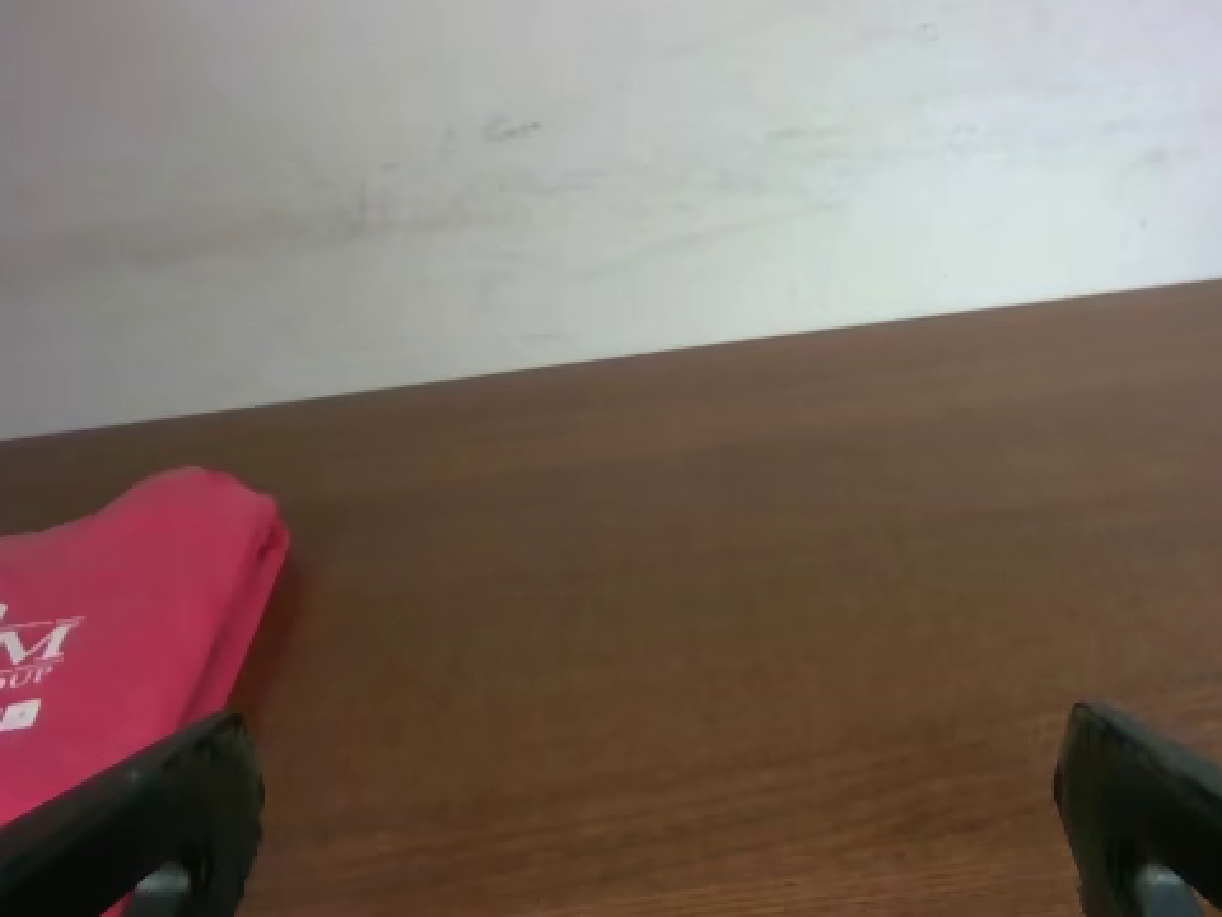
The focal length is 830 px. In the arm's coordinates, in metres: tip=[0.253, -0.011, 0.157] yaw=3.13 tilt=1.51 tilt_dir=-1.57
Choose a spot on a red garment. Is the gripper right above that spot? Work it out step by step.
Red garment: at (90, 650)
Going straight down, the gripper lands: below the picture
Gap right in the picture ≈ -0.247 m
Gap up in the picture ≈ 0.181 m
Picture right, in the arm's axes = (cos(yaw), sin(yaw)) = (cos(3.13), sin(3.13)) = (-1.000, 0.012)
Picture up, in the arm's axes = (-sin(yaw), cos(yaw)) = (-0.012, -1.000)
Move = gap right × picture right + gap up × picture up = -0.247 × (-1.000, 0.012) + 0.181 × (-0.012, -1.000) = (0.245, -0.184) m
Goal = tip + move = (0.253, -0.011) + (0.245, -0.184) = (0.498, -0.195) m
Length of the move = √(0.245² + (-0.184)²) = 0.306 m
Lined up (within 0.02 m)? 0.306 ≥ 0.02, so no
